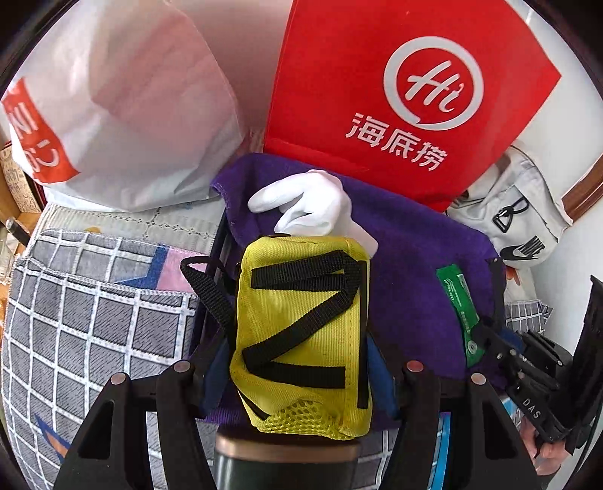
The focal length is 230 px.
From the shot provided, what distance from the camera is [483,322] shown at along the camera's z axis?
151 millimetres

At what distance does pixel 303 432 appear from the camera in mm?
82

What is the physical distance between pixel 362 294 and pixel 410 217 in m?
0.17

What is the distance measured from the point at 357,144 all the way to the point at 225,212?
0.12 metres

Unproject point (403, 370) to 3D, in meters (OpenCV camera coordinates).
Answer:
(0.038, 0.039, 0.071)

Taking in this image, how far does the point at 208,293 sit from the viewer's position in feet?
0.35

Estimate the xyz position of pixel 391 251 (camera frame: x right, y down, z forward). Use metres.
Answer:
(0.094, -0.011, 0.222)

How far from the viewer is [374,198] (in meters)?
0.21

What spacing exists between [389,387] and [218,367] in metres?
0.07

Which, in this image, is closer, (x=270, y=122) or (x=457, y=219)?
(x=270, y=122)

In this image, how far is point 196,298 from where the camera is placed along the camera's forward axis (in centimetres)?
16.2

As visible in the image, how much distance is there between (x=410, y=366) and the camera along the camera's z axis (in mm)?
71

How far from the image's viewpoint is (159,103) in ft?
0.30

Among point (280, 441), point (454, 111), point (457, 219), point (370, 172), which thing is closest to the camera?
point (280, 441)

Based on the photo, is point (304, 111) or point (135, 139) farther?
point (304, 111)

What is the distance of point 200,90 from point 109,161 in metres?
0.07

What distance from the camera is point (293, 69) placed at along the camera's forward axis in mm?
122

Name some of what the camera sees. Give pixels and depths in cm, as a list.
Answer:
- yellow pouch [302, 332]: 9.8 cm
